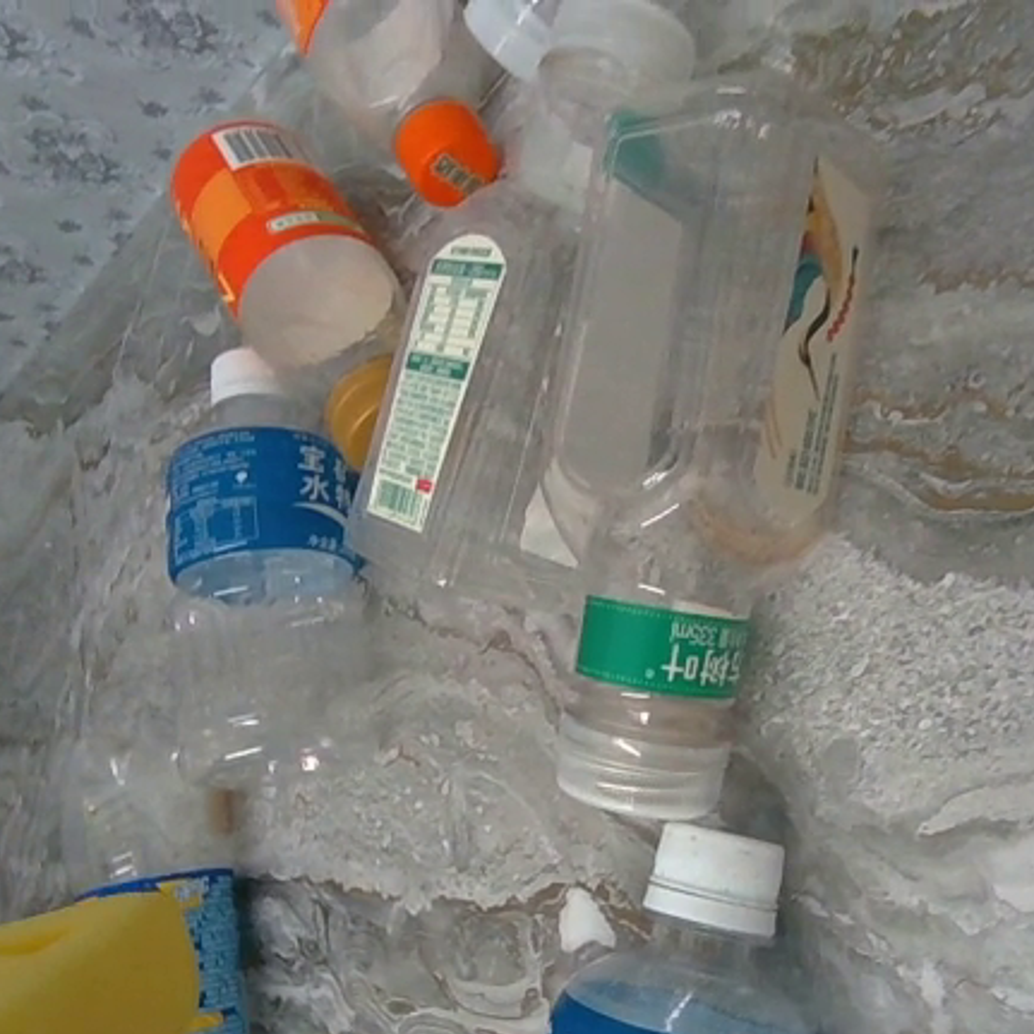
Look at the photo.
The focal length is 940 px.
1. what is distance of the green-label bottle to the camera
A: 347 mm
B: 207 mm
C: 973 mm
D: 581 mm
B
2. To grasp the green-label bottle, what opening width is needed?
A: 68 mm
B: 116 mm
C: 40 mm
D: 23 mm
A
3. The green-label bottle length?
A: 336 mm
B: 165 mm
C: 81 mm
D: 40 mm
B
